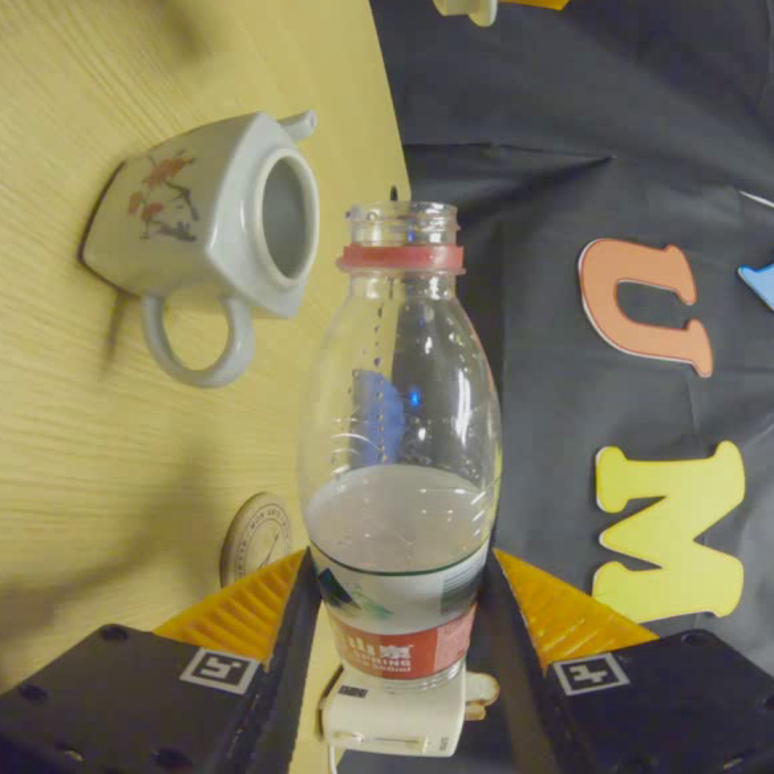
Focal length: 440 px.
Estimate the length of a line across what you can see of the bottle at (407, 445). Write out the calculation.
Actual size ~ 5.0 cm
Edges: (300, 445), (499, 445)
Size in the image = 499 - 300 = 199 px
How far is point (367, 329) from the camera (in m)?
0.098
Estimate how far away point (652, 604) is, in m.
0.480
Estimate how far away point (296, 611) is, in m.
0.100
